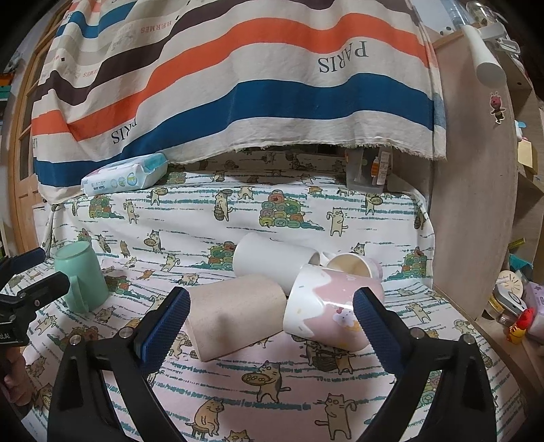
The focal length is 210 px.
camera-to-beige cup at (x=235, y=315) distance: 18.2 centimeters
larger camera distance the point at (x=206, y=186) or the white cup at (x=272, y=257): the point at (x=206, y=186)
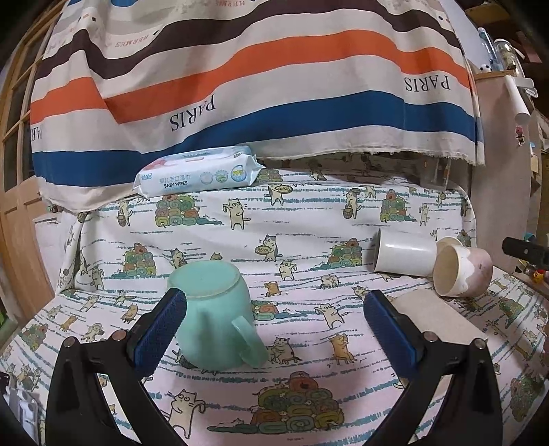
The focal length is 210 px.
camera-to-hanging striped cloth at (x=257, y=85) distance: 32.2 centimeters
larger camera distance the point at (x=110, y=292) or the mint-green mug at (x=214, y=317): the point at (x=110, y=292)
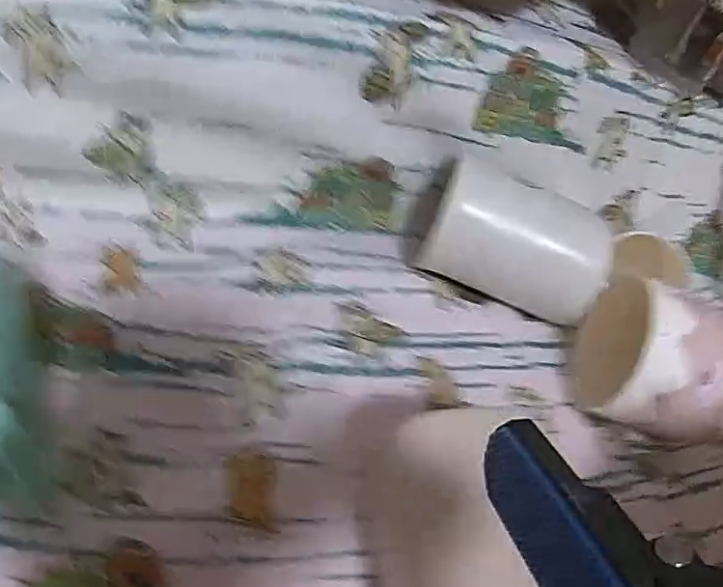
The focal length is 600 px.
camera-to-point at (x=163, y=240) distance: 34.2 centimeters
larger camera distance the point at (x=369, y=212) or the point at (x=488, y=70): the point at (x=369, y=212)
